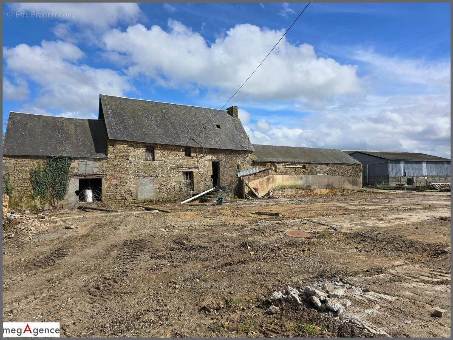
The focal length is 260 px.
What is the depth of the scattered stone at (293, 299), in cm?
391.4
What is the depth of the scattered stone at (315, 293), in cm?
397.5
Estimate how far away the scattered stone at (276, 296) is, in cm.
403.9
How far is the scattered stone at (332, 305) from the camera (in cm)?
367.2
